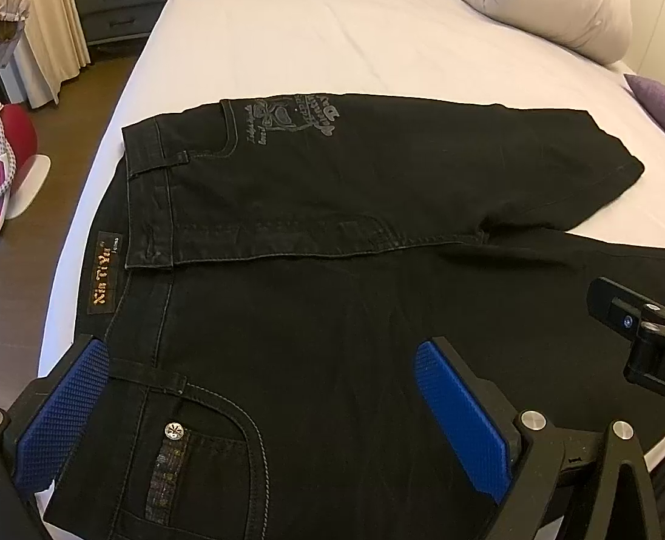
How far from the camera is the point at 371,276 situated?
27.7 cm

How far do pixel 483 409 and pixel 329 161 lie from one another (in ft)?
0.972

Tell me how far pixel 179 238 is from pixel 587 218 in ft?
1.445

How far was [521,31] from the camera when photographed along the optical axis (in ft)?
2.615

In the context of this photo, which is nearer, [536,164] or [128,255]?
[128,255]

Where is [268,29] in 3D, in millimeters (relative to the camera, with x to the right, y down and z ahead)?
(-95, -409, 540)

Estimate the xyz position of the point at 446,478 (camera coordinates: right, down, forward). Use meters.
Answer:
(0.077, 0.132, 0.205)

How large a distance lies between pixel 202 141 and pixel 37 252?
940mm

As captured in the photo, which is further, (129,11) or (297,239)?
(129,11)

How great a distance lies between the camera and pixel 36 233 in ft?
2.988

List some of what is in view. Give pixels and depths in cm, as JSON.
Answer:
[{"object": "stitched pocket", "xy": [206, 472], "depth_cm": 18.3}, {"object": "waistband label", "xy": [102, 278], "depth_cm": 24.0}, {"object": "bed", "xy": [309, 41], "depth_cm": 52.3}, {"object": "black pants", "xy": [332, 266], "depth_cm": 27.6}, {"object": "pale printed design", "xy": [284, 115], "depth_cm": 37.5}]

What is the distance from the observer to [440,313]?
10.57 inches

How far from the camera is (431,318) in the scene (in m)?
0.266

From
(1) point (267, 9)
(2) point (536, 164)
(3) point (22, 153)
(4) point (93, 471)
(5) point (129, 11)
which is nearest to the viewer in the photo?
(4) point (93, 471)

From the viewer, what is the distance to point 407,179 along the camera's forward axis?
34.0 cm

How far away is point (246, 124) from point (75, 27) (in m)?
1.535

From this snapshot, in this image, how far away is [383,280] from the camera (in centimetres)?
27.7

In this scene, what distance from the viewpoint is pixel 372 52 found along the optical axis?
52.0 centimetres
